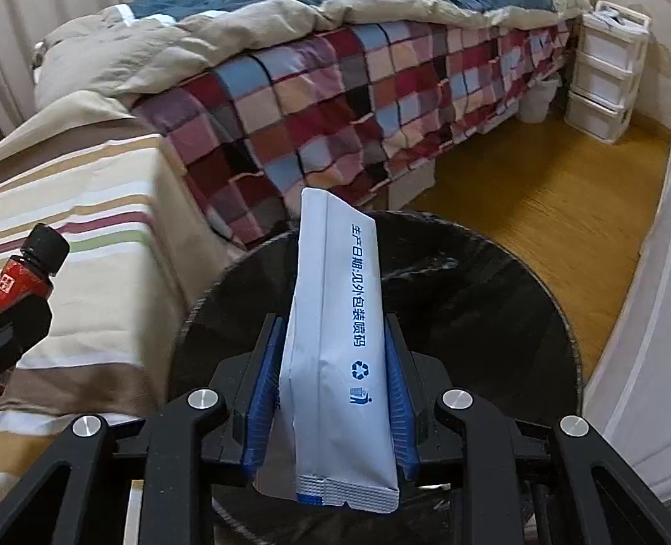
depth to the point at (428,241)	31.8 centimetres
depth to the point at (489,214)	113.5 centimetres
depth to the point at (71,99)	32.2 centimetres
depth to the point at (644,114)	134.4 centimetres
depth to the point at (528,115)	140.3 centimetres
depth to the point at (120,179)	27.6 centimetres
